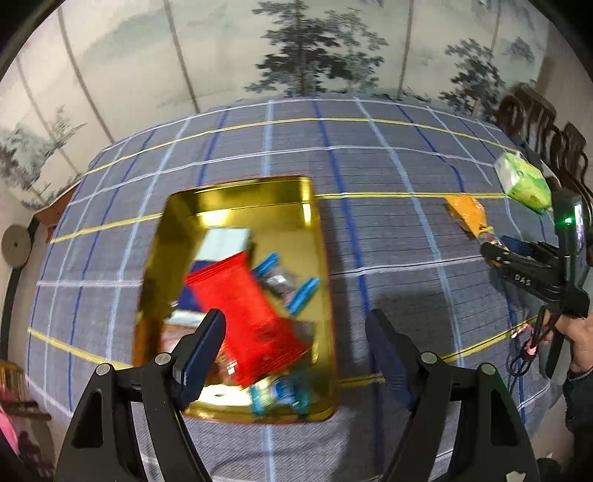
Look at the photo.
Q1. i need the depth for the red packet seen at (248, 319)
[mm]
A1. approximately 170 millimeters

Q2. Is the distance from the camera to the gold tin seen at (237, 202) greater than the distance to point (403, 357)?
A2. yes

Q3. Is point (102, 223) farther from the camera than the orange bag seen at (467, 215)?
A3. yes

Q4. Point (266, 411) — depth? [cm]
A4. approximately 15.6 centimeters

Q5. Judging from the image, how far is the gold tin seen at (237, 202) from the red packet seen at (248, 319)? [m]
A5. approximately 0.156 meters

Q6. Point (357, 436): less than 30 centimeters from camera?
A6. yes

